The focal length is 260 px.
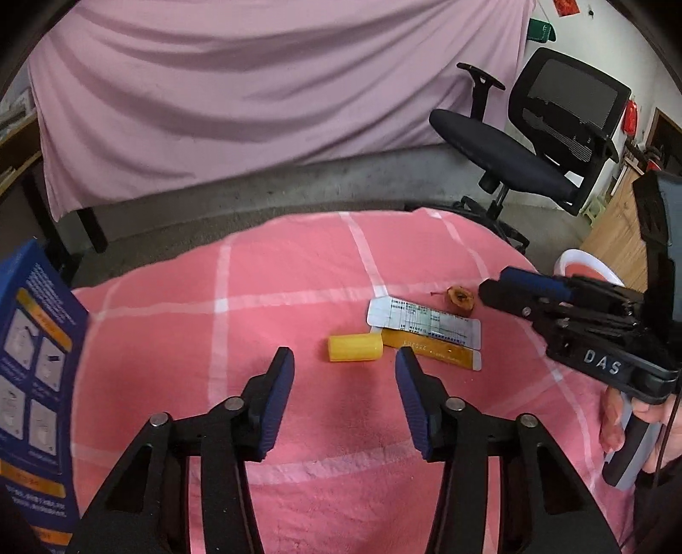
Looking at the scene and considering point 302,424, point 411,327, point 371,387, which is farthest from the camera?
point 411,327

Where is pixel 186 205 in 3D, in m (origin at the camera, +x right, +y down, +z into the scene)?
(-0.620, -0.329, 0.873)

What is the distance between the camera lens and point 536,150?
0.702 m

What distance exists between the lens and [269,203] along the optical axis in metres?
1.005

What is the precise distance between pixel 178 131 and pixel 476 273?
0.857m

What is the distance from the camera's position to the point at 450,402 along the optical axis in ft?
0.247

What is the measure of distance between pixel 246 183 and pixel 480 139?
2.690 feet

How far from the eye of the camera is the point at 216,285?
16.2 cm

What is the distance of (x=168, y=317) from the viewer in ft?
0.459

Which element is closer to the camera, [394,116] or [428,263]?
[428,263]

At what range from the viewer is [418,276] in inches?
7.54

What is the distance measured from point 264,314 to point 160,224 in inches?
41.64

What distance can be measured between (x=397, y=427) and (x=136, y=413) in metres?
0.138

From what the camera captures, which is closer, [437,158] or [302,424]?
[302,424]

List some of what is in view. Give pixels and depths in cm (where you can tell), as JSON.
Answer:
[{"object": "yellow tube cap", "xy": [355, 347], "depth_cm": 13.7}, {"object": "pink checked cloth", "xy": [299, 277], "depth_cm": 17.5}, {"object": "brown fruit core", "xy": [460, 298], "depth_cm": 17.9}, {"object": "pink sheet", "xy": [256, 94], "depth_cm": 59.2}, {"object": "blue printed box", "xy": [34, 384]}, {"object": "black office chair", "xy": [522, 162], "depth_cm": 47.0}]

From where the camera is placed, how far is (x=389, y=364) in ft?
0.467

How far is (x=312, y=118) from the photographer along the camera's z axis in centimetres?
70.9

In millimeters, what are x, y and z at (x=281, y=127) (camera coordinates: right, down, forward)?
(-190, -507, 700)
